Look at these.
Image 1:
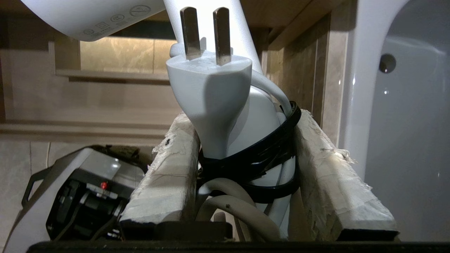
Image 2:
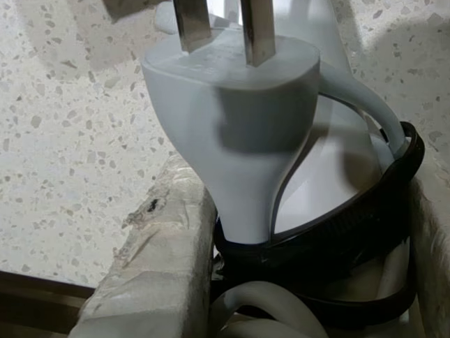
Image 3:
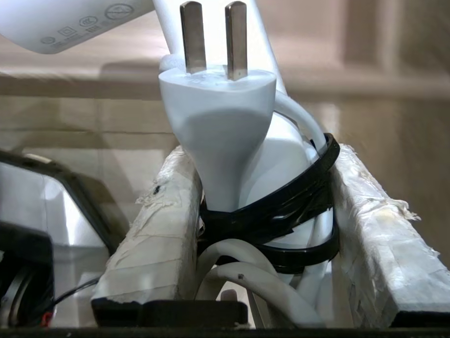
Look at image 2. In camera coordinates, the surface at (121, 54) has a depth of 7.8 in.
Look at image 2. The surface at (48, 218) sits 8.5 in from the camera.
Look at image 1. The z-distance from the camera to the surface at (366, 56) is 20.7 in.
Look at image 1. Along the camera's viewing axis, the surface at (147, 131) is 33.9 in out.
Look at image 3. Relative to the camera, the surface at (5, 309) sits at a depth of 23.2 in.
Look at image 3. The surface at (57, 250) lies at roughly 20.3 in from the camera.
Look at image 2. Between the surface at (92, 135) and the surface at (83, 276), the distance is 2.6 in.
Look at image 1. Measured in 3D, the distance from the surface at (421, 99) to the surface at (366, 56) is 20.7 in.
